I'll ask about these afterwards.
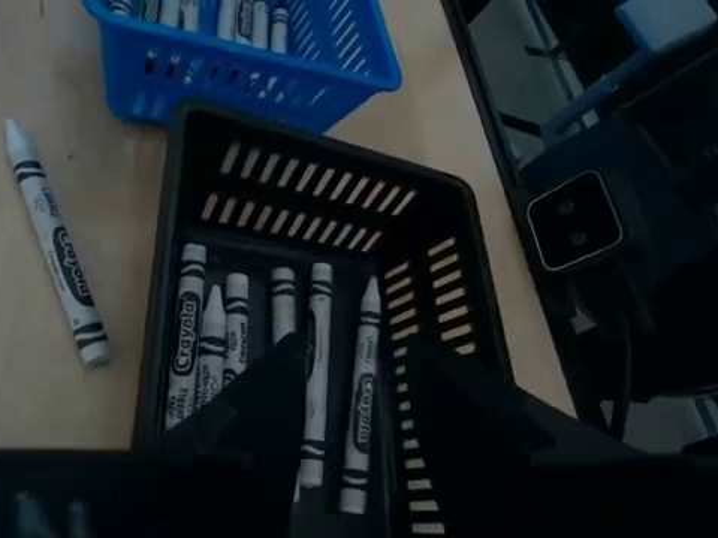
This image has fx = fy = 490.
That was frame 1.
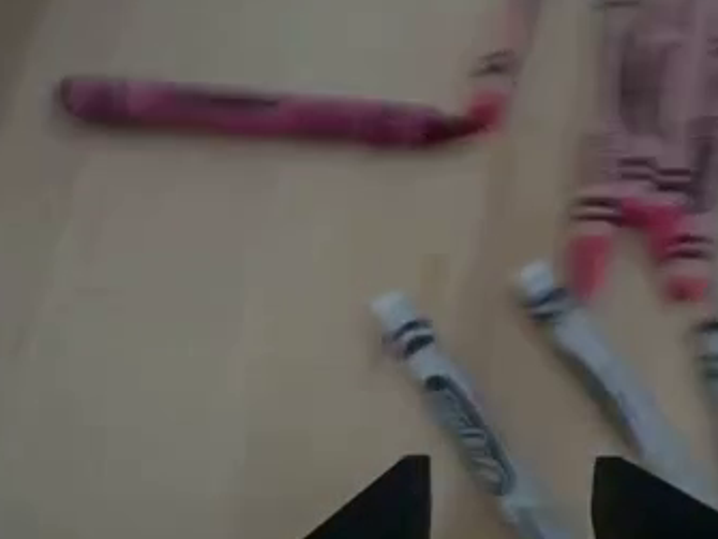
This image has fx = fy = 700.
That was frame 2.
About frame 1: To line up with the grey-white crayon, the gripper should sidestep left.
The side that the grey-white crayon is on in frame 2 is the right.
